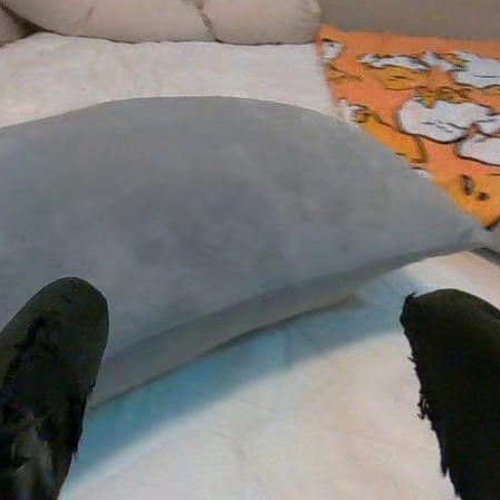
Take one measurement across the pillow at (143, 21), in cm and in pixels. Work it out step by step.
Actual span: about 63.8 cm
Edges: (32, 21), (319, 21)
Span in the image = 319 - 32 = 287 px
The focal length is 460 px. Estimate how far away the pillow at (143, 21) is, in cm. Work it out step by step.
Distance from the camera = focal length * actual span / span in the image = 460 * 63.8 / 287 = 102.3 cm
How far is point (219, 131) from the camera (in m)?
0.270
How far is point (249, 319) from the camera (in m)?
0.266
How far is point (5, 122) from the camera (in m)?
0.654
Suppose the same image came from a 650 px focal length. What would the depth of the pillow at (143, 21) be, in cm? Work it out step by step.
Distance from the camera = focal length * actual span / span in the image = 650 * 63.8 / 287 = 144.5 cm
